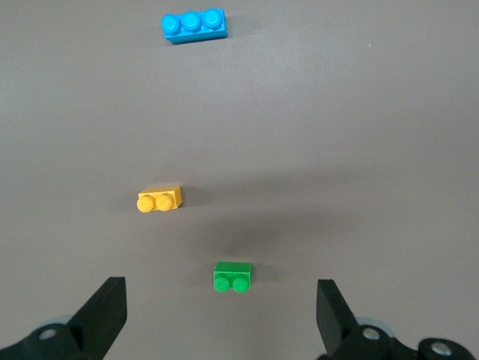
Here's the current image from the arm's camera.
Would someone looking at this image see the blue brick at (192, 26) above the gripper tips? Yes.
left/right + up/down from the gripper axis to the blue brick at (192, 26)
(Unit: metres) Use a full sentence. In the gripper's frame, pointing the fingers straight at the blue brick at (192, 26) calls for a shift of 0.066 m left and 0.236 m up.
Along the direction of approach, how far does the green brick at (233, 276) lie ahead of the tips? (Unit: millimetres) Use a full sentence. Looking down the gripper's axis, the fingertips are behind the green brick at (233, 276) by 369 mm.
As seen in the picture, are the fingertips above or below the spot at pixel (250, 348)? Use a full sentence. In the picture, the fingertips are above the spot at pixel (250, 348).
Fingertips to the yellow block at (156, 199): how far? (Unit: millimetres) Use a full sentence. From the fingertips, the distance to the yellow block at (156, 199) comes to 388 mm.
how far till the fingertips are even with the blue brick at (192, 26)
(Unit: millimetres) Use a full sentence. The remaining forward travel before the fingers are even with the blue brick at (192, 26) is 335 mm.
